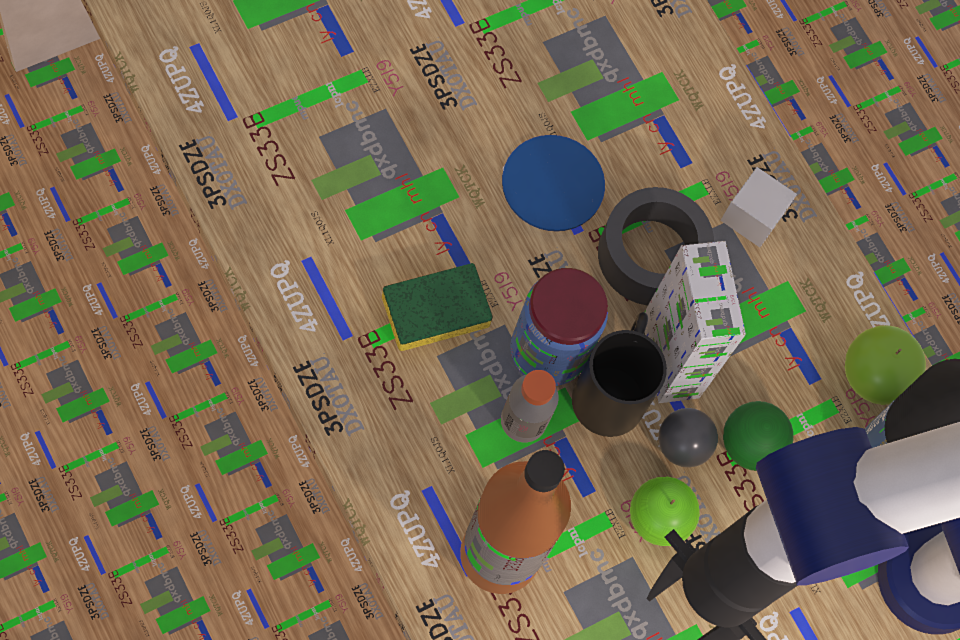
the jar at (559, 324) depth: 1.69 meters
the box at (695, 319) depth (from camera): 1.65 meters
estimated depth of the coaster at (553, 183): 1.88 meters
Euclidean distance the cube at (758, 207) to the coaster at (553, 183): 0.21 meters
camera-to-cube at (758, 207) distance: 1.84 meters
